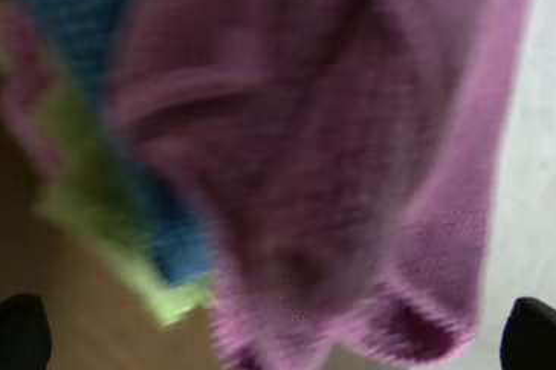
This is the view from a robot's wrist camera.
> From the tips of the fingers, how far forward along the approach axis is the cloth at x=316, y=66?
3.4 cm
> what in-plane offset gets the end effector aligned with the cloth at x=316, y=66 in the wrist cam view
right 1.1 cm / up 4.0 cm
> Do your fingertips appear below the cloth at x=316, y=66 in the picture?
yes
